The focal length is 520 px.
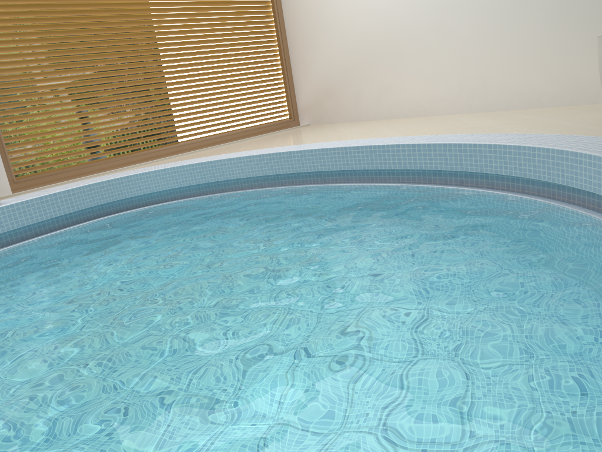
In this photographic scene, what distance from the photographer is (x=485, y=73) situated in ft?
19.2

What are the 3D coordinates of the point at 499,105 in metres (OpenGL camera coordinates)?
(2.23, 1.35, -5.85)

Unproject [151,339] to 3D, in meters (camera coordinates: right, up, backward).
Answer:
(-0.61, -0.46, -2.13)

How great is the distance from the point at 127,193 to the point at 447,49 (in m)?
3.96

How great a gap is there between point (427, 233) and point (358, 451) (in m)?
1.75

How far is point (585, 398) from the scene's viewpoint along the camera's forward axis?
1.38 m

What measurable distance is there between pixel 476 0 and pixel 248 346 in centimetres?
518

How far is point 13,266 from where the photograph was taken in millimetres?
3594

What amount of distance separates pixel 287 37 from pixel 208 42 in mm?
1264

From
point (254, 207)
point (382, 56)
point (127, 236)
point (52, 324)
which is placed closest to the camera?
point (52, 324)

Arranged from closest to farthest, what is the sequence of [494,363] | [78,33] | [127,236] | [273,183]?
[494,363] < [127,236] < [273,183] < [78,33]

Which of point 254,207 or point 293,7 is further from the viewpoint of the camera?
point 293,7

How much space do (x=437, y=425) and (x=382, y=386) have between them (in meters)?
0.23

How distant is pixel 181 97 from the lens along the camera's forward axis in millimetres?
6926

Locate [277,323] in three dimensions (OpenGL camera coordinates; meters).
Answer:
(-0.09, -0.39, -2.09)

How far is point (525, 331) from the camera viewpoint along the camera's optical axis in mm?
1750

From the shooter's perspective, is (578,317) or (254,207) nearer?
(578,317)

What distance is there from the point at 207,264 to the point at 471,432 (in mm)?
1937

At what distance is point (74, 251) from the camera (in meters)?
3.75

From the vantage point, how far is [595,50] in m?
5.03

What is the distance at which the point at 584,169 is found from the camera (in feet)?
9.00

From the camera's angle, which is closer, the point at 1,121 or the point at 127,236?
the point at 127,236

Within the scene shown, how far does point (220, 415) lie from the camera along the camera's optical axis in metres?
1.55
